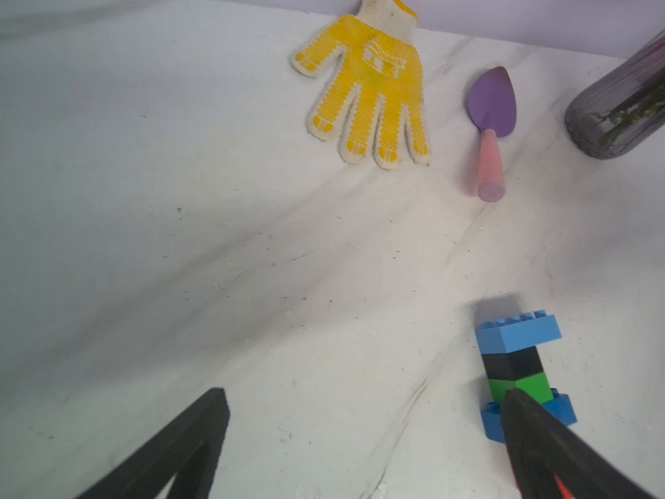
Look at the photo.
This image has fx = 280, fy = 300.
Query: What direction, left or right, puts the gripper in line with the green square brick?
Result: right
